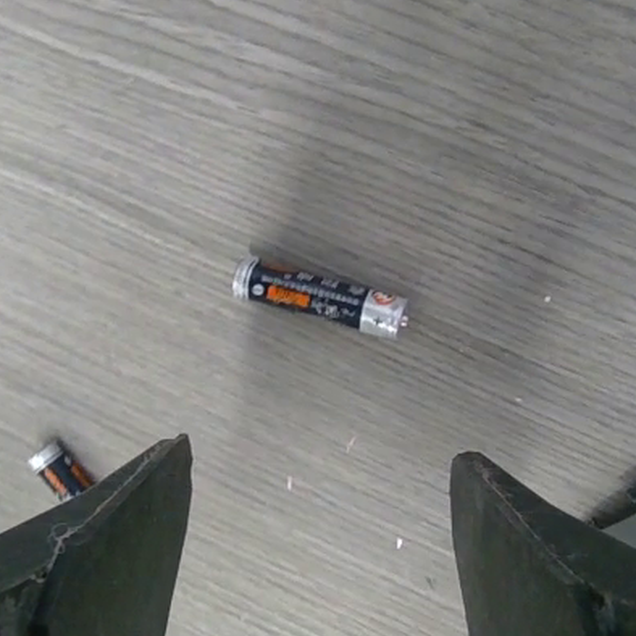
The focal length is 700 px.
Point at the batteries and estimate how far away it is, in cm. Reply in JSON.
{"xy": [320, 296], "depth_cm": 16.4}
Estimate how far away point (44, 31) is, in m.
0.168
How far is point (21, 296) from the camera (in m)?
0.198
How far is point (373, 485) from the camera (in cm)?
19.0
